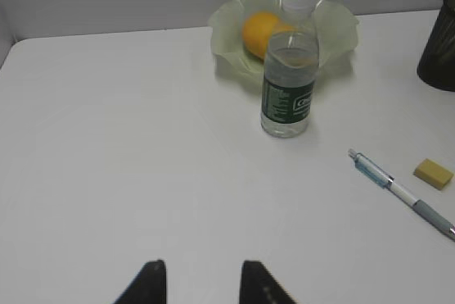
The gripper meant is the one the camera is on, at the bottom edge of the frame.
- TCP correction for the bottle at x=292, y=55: right: 9.9 centimeters, up: 4.5 centimeters
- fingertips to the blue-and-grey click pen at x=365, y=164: 38.7 centimeters
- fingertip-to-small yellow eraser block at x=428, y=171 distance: 40.8 centimeters
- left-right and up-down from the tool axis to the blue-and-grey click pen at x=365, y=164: right: 18.8 centimeters, down: 7.1 centimeters
